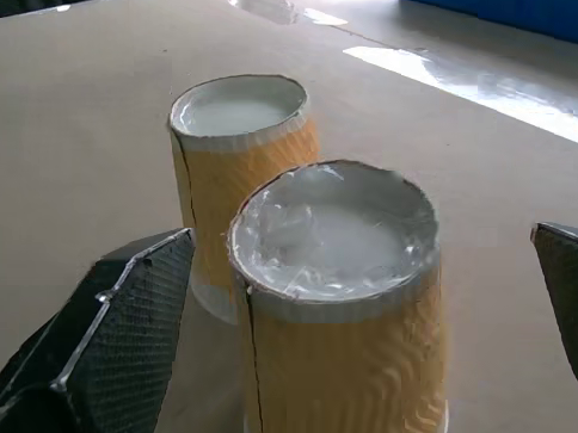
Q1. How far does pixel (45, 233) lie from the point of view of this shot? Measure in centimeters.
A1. Approximately 25.2 cm.

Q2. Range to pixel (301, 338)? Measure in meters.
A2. Depth: 0.103 m.

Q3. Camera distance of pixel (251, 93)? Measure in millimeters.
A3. 181 mm from the camera.

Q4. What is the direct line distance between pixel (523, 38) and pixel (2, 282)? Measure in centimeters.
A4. It comes to 44.4 cm.

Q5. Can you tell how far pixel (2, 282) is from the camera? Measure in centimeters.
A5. Roughly 22.8 cm from the viewpoint.

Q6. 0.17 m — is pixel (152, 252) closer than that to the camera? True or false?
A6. True

